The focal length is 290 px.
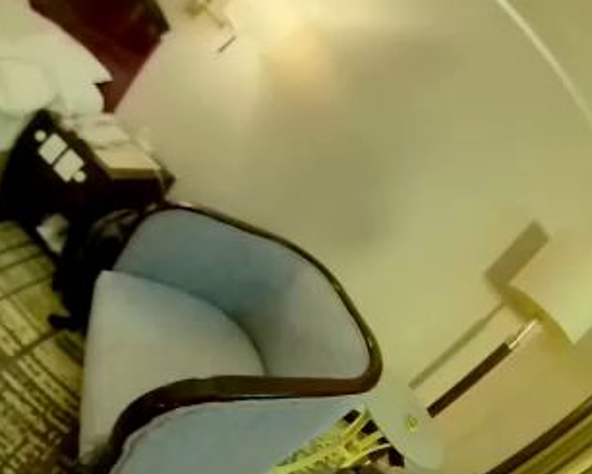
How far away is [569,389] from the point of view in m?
0.85

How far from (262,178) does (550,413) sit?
176.3 cm

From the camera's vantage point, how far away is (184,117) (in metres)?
1.41

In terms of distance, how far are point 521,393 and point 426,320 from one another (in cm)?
67.1

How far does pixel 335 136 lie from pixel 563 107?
1.14 meters

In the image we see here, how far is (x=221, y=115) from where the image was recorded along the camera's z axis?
4.529 ft

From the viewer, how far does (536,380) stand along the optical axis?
105.1 centimetres

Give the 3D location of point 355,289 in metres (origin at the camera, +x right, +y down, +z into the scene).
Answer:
(0.286, 0.250, 1.400)

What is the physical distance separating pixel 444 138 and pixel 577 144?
0.74 metres

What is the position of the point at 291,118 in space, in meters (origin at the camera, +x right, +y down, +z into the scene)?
(-0.031, -0.524, 1.333)

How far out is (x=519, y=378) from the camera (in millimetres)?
1153

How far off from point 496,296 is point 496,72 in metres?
1.12

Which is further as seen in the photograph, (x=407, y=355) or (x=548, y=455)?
(x=407, y=355)

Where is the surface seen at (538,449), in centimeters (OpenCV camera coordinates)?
(105.3, 88.5, 76.0)

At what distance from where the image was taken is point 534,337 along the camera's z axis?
1254mm

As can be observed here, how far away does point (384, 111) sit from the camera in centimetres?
125.9

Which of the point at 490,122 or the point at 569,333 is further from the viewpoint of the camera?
the point at 490,122

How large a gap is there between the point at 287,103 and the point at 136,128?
2.499 ft

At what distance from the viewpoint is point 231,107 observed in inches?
53.87

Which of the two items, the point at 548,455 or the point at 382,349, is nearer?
the point at 548,455

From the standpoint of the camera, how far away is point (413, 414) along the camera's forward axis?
94.0cm
